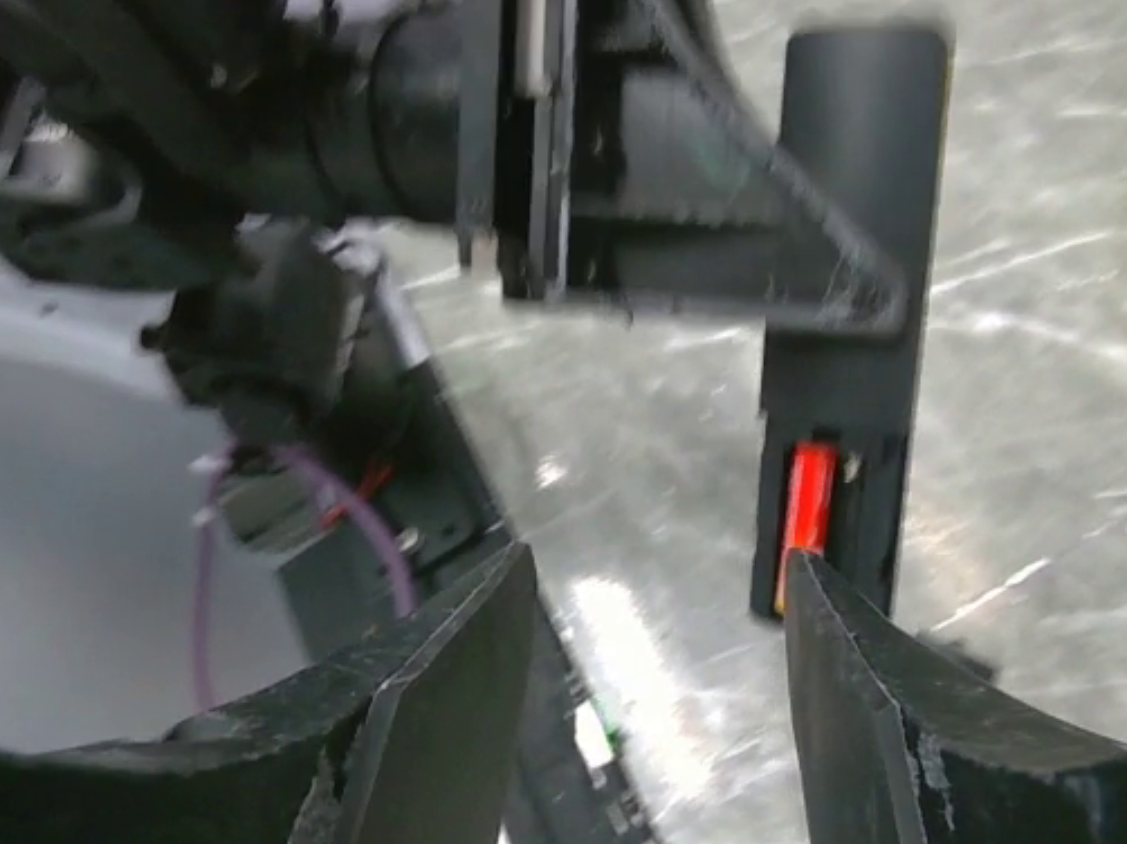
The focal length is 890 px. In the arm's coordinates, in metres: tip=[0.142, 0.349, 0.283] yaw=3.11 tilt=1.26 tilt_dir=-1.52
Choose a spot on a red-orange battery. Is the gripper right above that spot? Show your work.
Red-orange battery: pixel (811, 470)
Where the gripper would land: (829, 715)
Offset right in the image ≈ 0.020 m, after correcting for the viewing angle (in raw pixels, the point is left of the landing spot)
Offset up in the image ≈ 0.041 m
Image right, in the arm's axes = (cos(yaw), sin(yaw)) = (cos(3.11), sin(3.11)) = (-1.000, 0.032)
Image up, in the arm's axes = (-sin(yaw), cos(yaw)) = (-0.032, -1.000)
Move = offset right · image right + offset up · image up = 0.020 · (-1.000, 0.032) + 0.041 · (-0.032, -1.000) = (-0.021, -0.040) m
Target = tip + move = (0.142, 0.349) + (-0.021, -0.040) = (0.121, 0.309) m
Distance to move = √((-0.021)² + (-0.040)²) = 0.045 m
Lined up (within 0.02 m)? 0.045 ≥ 0.02, so no
